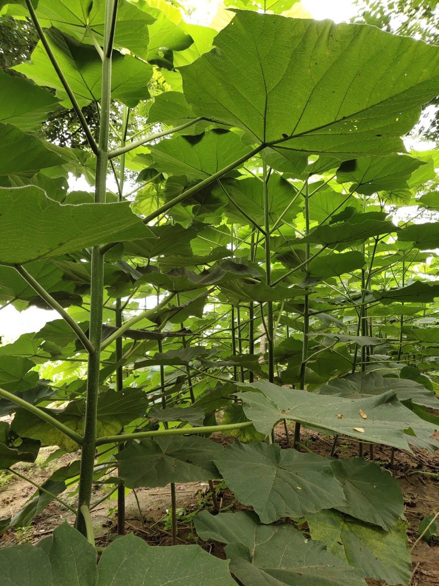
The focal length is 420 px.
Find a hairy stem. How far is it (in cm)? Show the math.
Location: (171, 433)
Edges: (96, 440), (252, 423)
Span in pixels = sqrt((252 - 96)^2 + (440 - 423)^2) = 157 px
True span ≈ 29.4 cm
Depth = focal length * true span / span in pixels = 420 * 29.4 / 157 = 78.6 cm
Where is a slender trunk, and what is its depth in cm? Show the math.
Location: (118, 342)
Edges: (121, 533), (124, 105)
Span in pixels = sqrt((124 - 121)^2 + (533 - 105)^2) = 428 px
True span ≈ 122.9 cm
Depth = focal length * true span / span in pixels = 420 * 122.9 / 428 = 120.6 cm
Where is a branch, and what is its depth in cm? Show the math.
Location: (192, 191)
Edges: (101, 247), (263, 145)
Span in pixels = sqrt((263 - 101)^2 + (247 - 145)^2) = 191 px
True span ≈ 35.6 cm
Depth = focal length * true span / span in pixels = 420 * 35.6 / 191 = 78.3 cm
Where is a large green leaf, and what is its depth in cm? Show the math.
Location: (86, 71)
Edges: (15, 66), (146, 84)
Span in pixels = sqrt((146 - 15)^2 + (84 - 66)^2) = 132 px
True span ≈ 31.8 cm
Depth = focal length * true span / span in pixels = 420 * 31.8 / 132 = 101.2 cm
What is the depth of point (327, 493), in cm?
85.1
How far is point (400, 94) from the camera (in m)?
0.712
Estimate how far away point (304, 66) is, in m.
0.710
